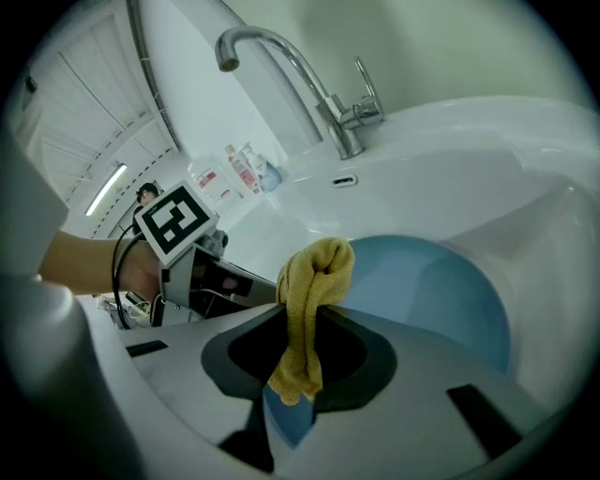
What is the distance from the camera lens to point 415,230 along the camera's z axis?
6.24 inches

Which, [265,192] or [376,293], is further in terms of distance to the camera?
[265,192]

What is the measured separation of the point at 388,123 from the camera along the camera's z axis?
0.164m

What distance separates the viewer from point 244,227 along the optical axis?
41.4 cm

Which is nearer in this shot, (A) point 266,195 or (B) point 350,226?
(B) point 350,226

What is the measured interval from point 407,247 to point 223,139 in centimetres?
90.9

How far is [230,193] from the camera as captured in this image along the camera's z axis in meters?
1.272

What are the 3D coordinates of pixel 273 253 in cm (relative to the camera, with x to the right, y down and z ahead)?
(-7.5, 4.3, 38.6)

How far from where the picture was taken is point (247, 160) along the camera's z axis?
0.395 metres

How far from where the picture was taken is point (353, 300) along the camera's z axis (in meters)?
0.186

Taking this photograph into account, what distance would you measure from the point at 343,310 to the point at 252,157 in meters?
0.436

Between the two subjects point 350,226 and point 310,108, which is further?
point 310,108

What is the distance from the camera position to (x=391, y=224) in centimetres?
18.5

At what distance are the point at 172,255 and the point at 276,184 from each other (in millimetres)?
362

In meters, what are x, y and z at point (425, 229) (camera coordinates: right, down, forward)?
(0.160, -0.012, 0.147)

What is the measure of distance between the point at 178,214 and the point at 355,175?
22.3 cm

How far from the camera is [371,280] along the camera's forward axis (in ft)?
0.615
